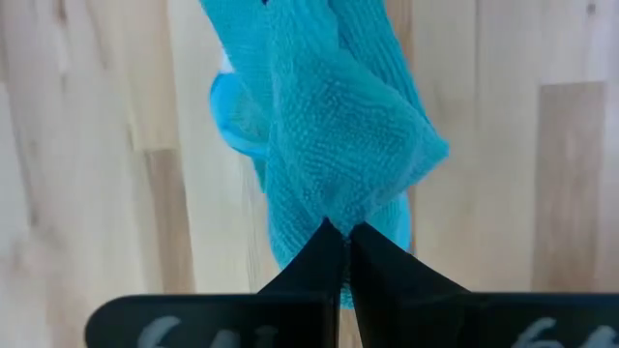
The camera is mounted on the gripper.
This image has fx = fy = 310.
From the viewpoint of this photo, point (430, 22) is 0.215 m away.
The depth of point (562, 135) is 0.221 m.
The camera sees point (498, 106) at a depth of 0.220 m.
